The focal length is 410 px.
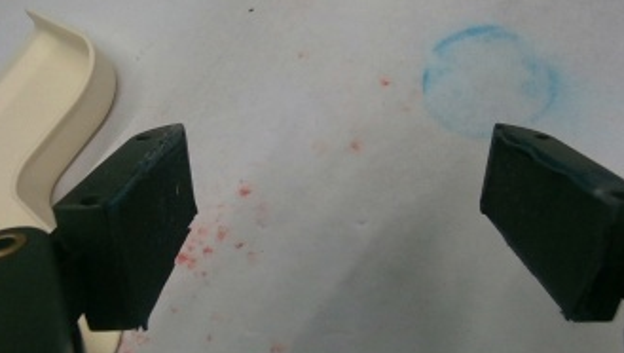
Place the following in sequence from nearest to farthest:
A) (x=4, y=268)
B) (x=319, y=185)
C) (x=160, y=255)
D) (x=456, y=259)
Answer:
1. (x=4, y=268)
2. (x=160, y=255)
3. (x=456, y=259)
4. (x=319, y=185)

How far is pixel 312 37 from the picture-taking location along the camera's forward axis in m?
0.183

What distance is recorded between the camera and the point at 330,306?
132mm

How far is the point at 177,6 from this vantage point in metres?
0.221

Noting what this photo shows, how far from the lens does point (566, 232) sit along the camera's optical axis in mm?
79

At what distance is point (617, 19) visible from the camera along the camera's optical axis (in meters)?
0.143

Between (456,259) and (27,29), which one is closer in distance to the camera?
(456,259)

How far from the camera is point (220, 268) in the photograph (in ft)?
0.489

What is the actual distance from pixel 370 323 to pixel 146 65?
165 mm

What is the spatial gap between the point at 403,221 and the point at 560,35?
9.0 centimetres

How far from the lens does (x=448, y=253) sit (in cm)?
12.8

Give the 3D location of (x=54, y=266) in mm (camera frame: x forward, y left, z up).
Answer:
(66, 41, -14)

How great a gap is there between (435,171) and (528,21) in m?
0.070

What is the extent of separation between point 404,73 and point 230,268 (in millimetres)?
99

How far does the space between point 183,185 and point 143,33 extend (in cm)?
15.2

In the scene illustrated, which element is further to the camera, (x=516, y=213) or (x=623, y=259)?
(x=516, y=213)

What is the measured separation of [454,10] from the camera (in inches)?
6.51

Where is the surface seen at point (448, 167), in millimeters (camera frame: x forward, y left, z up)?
(139, -46, 3)

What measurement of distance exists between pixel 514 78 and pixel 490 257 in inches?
2.59

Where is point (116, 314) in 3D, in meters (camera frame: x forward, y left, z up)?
(0.077, 0.036, -0.026)

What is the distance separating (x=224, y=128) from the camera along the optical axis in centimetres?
17.6

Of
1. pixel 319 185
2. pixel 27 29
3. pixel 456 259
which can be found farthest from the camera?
pixel 27 29

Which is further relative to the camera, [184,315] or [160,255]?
[184,315]
